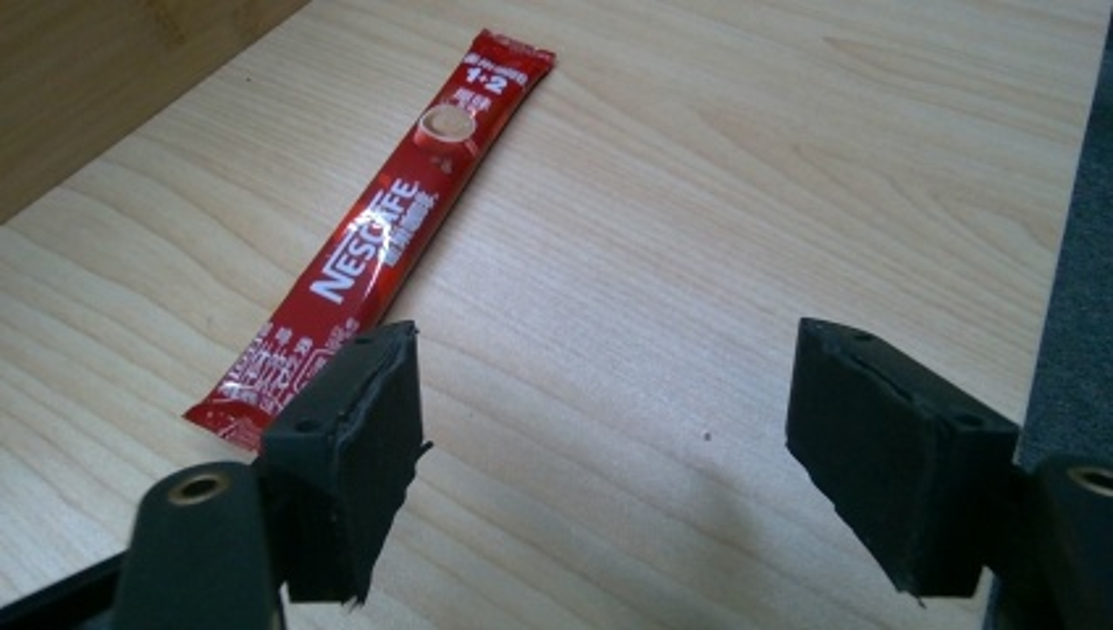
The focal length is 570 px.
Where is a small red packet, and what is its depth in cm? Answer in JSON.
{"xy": [350, 282], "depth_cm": 13.8}
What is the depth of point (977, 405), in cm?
6.8
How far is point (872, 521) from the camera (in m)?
0.076
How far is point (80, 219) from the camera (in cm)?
16.8
